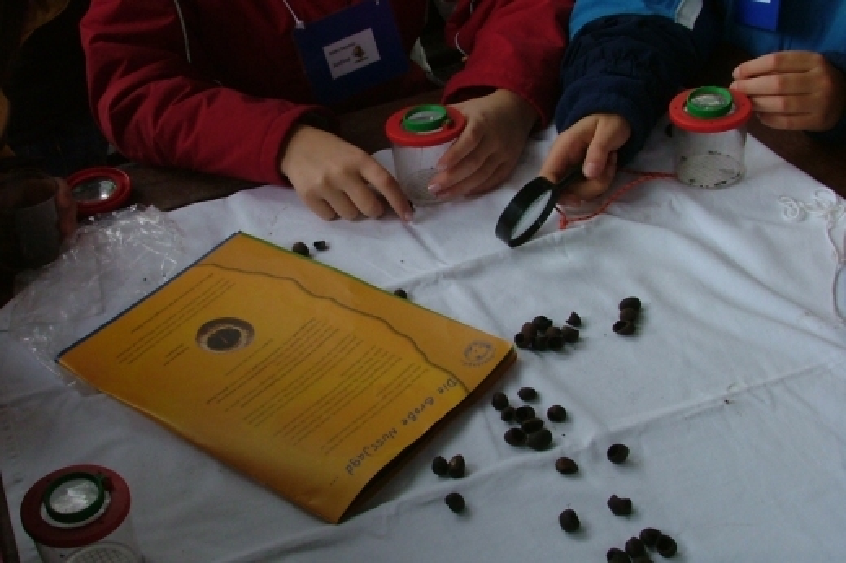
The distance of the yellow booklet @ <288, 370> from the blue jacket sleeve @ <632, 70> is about 0.384 meters.
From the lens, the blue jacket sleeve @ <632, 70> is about 1.034 meters away.
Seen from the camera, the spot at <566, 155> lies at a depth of 0.987 meters.
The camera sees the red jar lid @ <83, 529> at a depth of 0.688 meters.
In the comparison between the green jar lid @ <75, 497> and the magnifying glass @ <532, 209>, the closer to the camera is the green jar lid.
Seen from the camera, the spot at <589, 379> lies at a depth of 0.827 meters.
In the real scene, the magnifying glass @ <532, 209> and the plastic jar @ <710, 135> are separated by 0.144 meters, point to point.
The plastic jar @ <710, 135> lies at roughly 0.969 meters from the camera.
